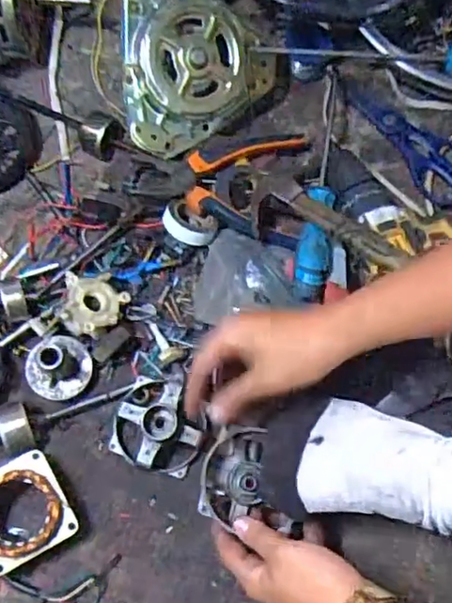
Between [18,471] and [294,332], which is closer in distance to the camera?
[294,332]

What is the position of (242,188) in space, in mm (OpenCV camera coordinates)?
(16, -112, 610)

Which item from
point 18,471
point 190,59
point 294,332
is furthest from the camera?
point 190,59

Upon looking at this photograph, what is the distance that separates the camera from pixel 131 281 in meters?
0.583

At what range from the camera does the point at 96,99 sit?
67.2 cm

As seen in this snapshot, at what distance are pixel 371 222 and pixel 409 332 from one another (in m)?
0.189

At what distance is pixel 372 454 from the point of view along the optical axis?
1.468 feet

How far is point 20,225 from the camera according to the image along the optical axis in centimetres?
61.6

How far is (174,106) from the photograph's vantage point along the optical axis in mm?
589

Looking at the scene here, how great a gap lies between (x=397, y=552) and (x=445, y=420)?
12.6cm

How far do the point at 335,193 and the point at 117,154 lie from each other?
227 millimetres

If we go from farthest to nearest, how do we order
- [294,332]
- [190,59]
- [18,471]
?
[190,59] → [18,471] → [294,332]

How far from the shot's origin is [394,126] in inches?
26.28

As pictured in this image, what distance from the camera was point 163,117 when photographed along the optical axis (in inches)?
23.99

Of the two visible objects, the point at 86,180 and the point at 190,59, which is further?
the point at 86,180

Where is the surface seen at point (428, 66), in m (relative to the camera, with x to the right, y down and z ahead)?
(0.199, -0.231, 0.619)

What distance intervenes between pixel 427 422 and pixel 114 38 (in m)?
0.546

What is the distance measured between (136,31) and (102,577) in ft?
1.642

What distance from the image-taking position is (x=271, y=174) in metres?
0.610

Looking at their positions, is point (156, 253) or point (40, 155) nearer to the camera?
point (156, 253)

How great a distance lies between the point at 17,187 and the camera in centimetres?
63.3

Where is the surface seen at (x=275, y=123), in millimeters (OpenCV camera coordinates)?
(54, -194, 679)

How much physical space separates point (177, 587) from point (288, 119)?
1.611ft
